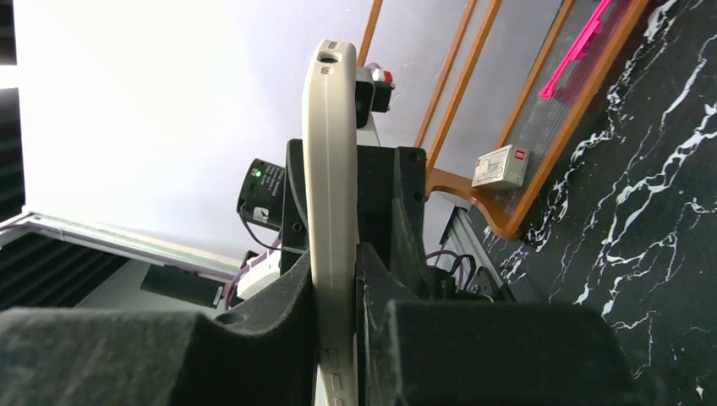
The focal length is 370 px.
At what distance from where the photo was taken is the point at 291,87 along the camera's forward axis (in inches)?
27.65

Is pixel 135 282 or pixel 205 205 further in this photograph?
pixel 135 282

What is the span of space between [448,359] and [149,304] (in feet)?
12.13

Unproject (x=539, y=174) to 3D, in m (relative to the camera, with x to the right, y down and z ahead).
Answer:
(0.234, -0.042, 0.473)

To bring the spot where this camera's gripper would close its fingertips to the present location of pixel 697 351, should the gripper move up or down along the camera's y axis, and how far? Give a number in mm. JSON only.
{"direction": "down", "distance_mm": 84}

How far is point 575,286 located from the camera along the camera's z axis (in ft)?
1.27

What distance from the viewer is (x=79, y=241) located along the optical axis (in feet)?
2.70

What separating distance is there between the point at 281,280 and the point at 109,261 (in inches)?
156.00

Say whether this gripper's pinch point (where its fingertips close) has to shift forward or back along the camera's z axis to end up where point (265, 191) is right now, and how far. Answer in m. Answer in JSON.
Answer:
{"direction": "forward", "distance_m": 0.178}

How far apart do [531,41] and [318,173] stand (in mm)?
717

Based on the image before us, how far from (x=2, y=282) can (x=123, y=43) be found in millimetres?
2604

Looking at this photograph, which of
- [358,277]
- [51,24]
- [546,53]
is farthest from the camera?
[51,24]

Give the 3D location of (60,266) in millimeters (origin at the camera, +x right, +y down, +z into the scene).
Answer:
(-2289, 454, 2777)

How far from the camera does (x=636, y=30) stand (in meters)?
0.41

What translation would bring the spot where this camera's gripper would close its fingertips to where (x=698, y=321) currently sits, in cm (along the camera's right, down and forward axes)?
(25.1, 6.5, 11.1)

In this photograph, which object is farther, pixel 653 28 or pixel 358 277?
pixel 653 28

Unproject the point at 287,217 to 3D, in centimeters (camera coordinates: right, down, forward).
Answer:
(-5.0, 0.8, 25.7)

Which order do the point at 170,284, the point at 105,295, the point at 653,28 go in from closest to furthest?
1. the point at 653,28
2. the point at 170,284
3. the point at 105,295

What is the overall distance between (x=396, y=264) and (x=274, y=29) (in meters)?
0.59

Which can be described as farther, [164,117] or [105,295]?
[105,295]

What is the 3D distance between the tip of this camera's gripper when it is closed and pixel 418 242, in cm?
8.0

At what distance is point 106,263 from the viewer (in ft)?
10.74

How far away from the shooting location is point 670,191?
310mm

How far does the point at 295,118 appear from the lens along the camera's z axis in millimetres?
724

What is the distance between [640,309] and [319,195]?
0.34 meters

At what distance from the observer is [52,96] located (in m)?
0.73

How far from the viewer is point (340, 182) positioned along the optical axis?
3.67 inches
